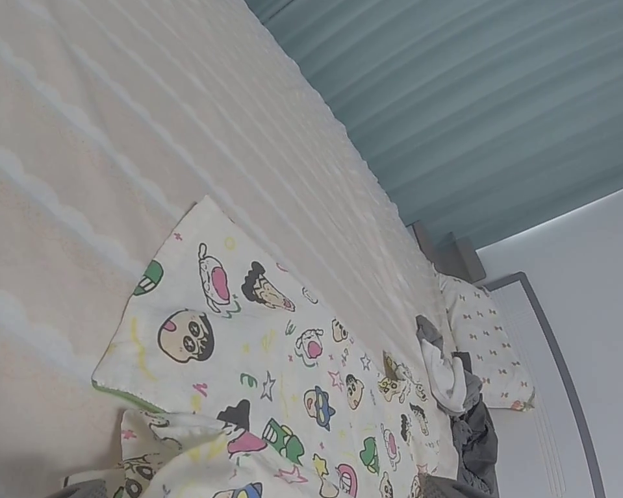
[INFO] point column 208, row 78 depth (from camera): 45.7 cm
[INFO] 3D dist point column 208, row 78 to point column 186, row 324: 39.4 cm
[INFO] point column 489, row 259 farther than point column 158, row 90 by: 163.8 cm
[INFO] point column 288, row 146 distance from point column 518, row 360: 146.3 cm
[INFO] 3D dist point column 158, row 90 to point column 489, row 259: 206.5 cm
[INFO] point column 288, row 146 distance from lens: 60.2 cm
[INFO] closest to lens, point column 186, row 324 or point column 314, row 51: point column 186, row 324
